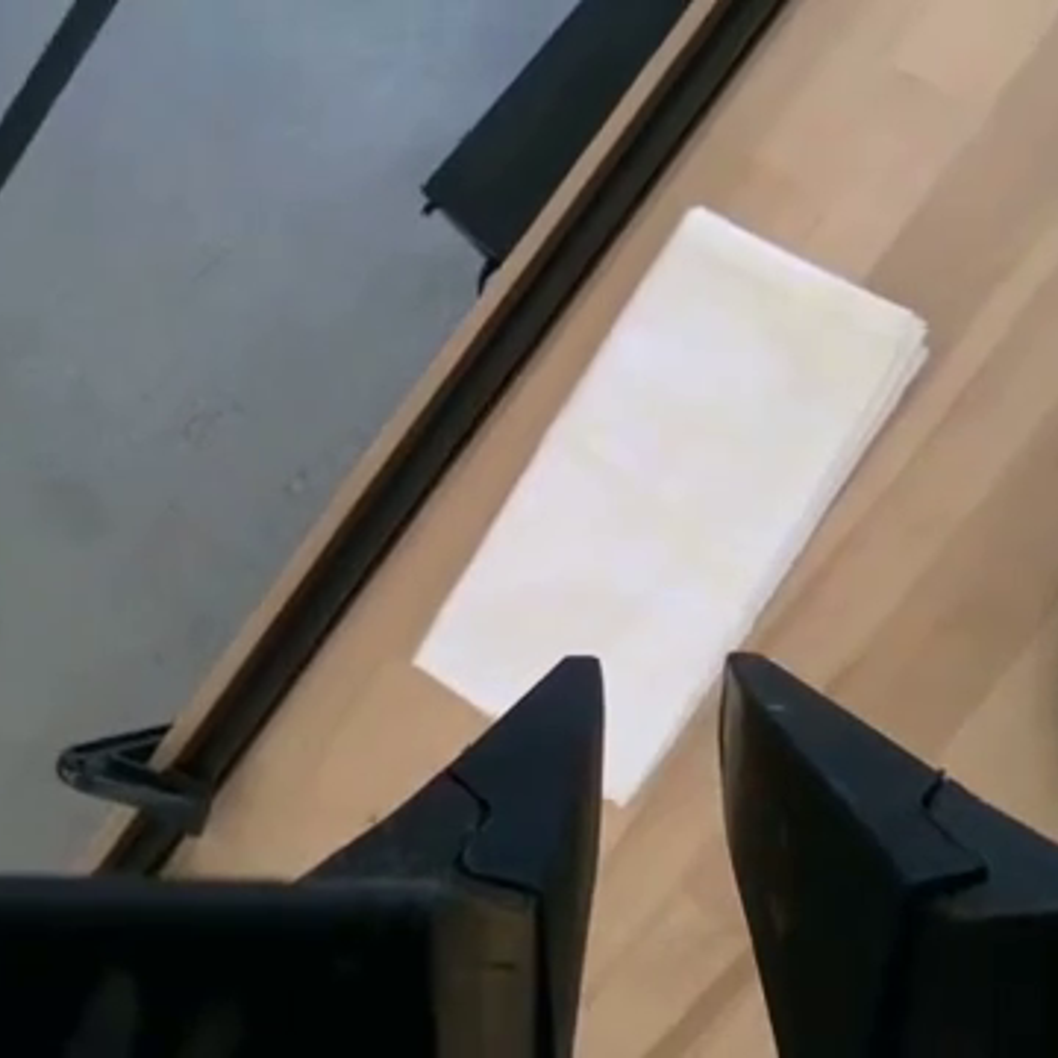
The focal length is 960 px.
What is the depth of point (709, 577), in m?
0.402
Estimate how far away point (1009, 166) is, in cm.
40.2
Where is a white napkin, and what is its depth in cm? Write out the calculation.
Position in the image: (671, 483)
Edges: (553, 420), (787, 573)
Apparent size = √((787 − 553)² + (573 − 420)²) = 280 px
True size ≈ 12.2 cm
Depth = focal length × true size ÷ apparent size = 960 × 12.2 ÷ 280 = 41.8 cm
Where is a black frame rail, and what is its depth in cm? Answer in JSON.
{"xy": [483, 365], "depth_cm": 43.8}
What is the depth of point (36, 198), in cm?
148.3
